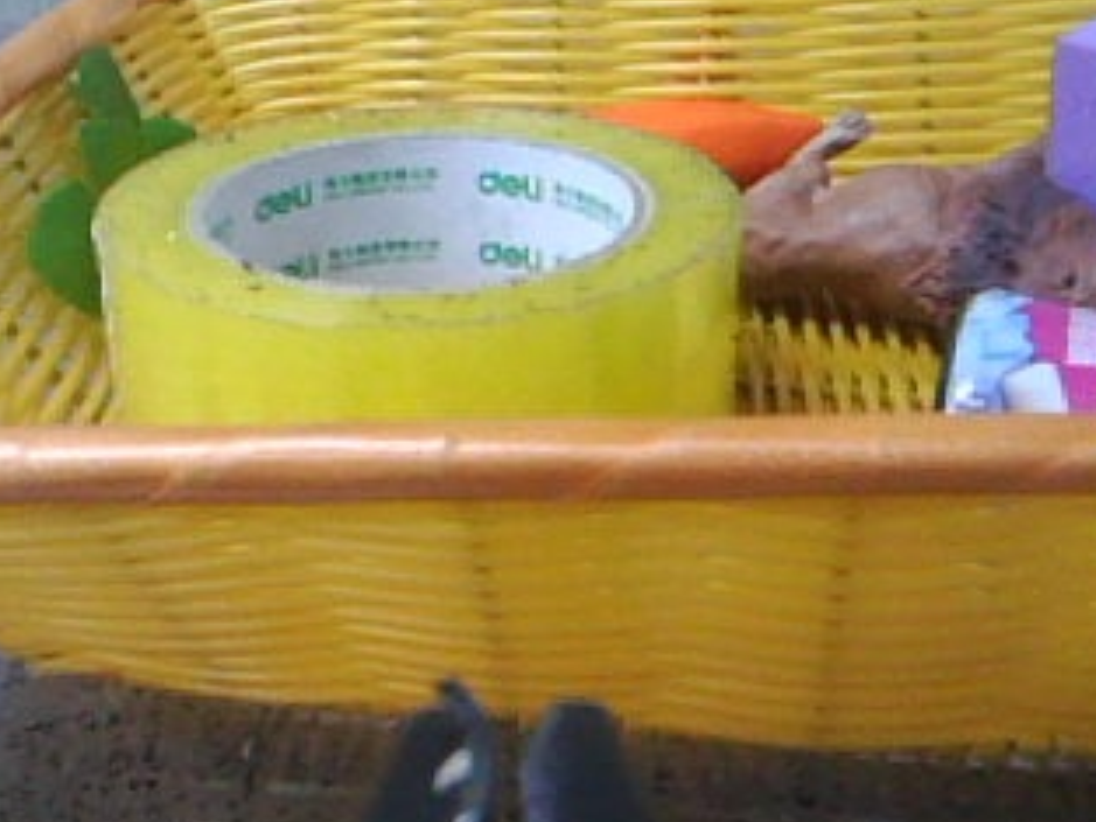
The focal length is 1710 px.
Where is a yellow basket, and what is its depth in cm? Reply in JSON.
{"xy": [842, 564], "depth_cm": 20.1}
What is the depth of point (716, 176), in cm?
30.6
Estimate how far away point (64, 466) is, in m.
0.198
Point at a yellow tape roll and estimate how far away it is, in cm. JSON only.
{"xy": [439, 260], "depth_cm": 34.6}
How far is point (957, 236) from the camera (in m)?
0.341
